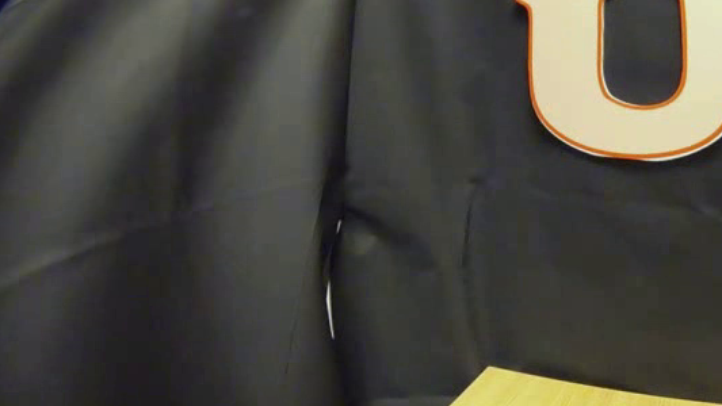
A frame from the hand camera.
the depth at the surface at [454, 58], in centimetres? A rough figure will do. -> That's 60 centimetres.
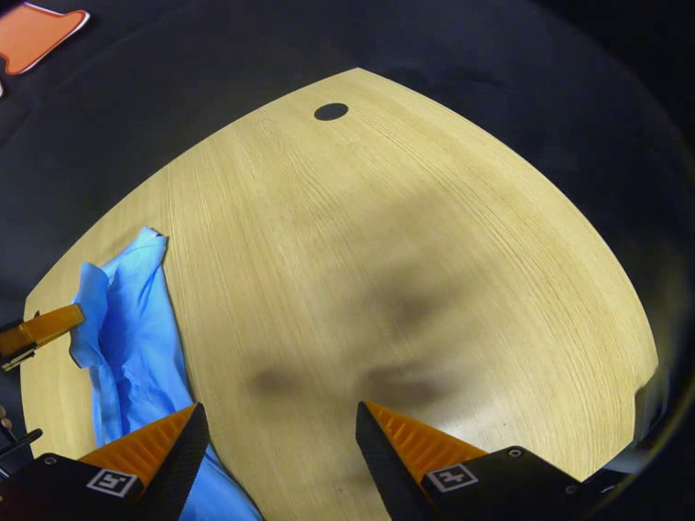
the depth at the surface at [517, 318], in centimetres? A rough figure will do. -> That's 21 centimetres.
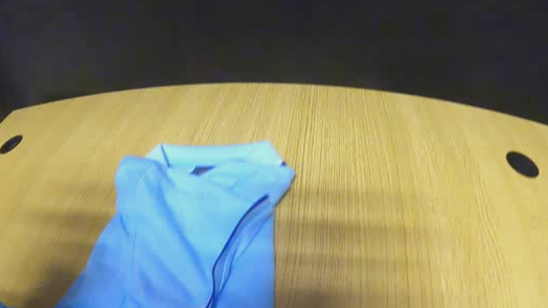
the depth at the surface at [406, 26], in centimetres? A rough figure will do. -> That's 42 centimetres.
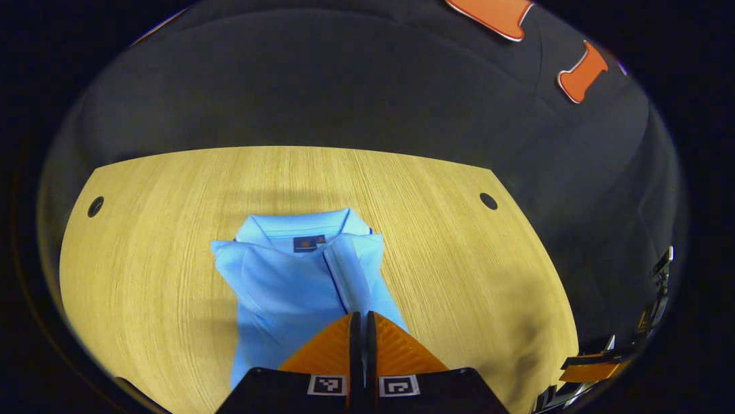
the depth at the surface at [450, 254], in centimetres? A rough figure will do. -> That's 33 centimetres.
